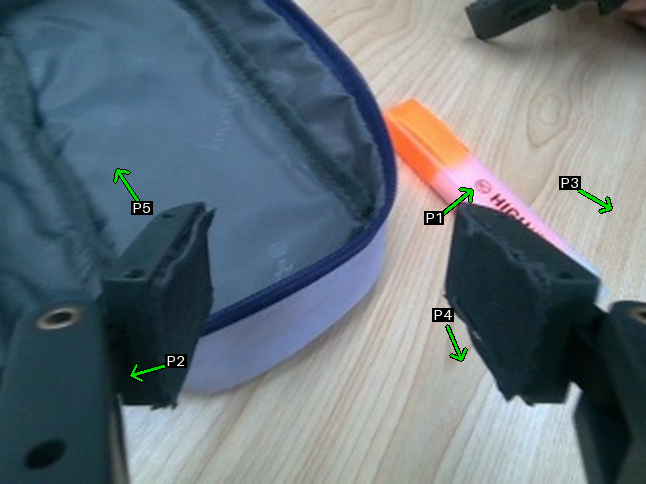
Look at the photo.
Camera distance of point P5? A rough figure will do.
18 cm
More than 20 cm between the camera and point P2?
no
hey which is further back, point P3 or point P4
point P3
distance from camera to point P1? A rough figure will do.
19 cm
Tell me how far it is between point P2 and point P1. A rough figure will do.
16 cm
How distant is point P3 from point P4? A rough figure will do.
12 cm
